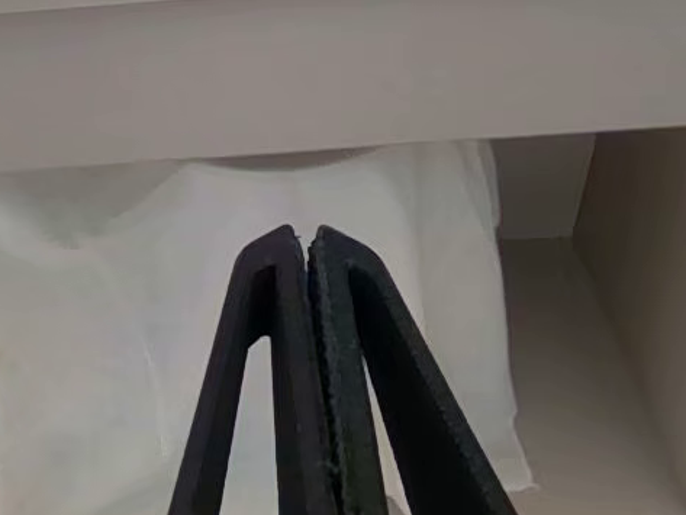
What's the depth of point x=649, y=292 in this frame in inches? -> I'd say 33.1 in.
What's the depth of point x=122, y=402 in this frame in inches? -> I'd say 27.2 in.
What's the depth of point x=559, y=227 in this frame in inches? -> I'd say 39.9 in.
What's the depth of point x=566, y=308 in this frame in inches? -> I'd say 37.0 in.
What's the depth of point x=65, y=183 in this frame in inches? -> I'd say 23.4 in.
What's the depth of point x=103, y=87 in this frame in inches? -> I'd say 16.9 in.
